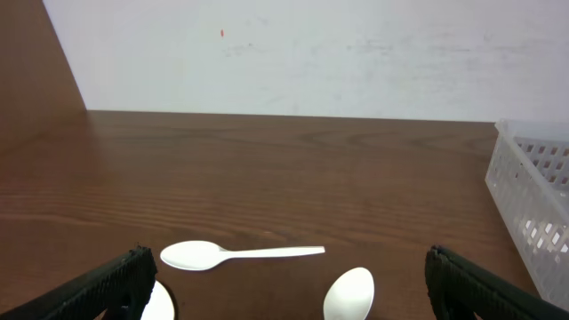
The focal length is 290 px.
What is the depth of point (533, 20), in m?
0.47
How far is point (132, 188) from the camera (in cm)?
41.0
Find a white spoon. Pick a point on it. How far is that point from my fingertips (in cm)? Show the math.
Where the fingertips would meet: at (283, 262), depth ≈ 9.5 cm
White spoon: at (196, 256), depth ≈ 29.5 cm
Forward = object depth - fingertip depth = 29.5 - 9.5 = 20.0 cm
Right of the fingertips ≈ -9.1 cm
Down from the fingertips ≈ 6.5 cm
Distance = √(forward² + right² + down²) = √(20.0² + (-9.1)² + 6.5²) = 22.9 cm
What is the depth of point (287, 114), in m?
0.61
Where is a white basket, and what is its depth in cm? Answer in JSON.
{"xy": [528, 170], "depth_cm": 28.0}
